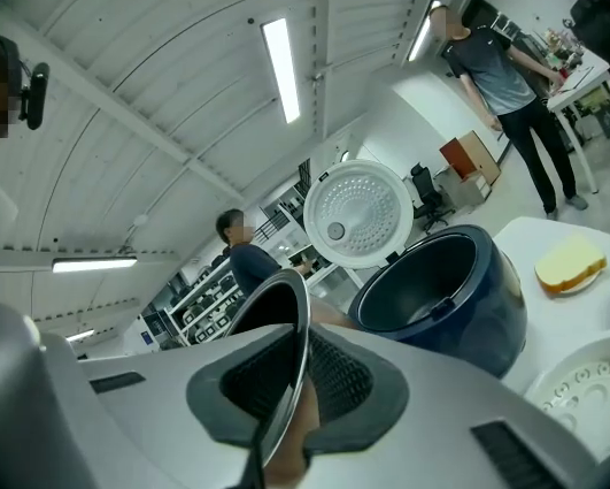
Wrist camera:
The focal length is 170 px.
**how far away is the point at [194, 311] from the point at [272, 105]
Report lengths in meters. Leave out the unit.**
3.68

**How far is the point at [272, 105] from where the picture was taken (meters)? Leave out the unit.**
1.88

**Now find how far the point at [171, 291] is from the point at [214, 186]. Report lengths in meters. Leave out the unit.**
2.88

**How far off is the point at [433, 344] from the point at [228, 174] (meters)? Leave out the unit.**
3.01

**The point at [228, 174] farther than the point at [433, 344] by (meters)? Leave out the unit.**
2.38

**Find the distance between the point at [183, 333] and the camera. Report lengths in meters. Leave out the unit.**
2.71

